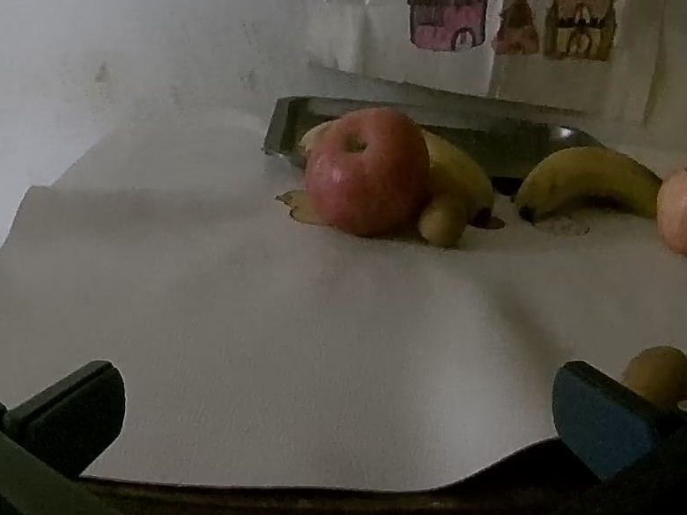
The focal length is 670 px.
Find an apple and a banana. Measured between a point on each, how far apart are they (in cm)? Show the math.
Apple: pixel (367, 170), depth ≈ 34.3 cm
Banana: pixel (579, 175), depth ≈ 43.5 cm
Offset in the image plane ≈ 15.0 cm
Depth offset = 43.5 − 34.3 = 9.2 cm
Straight-line distance = √(offset in the image plane² + depth offset²) = √(15.0² + 9.2²) = 17.6 cm
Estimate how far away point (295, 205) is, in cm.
41.1
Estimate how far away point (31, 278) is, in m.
0.277
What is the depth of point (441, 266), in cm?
34.0
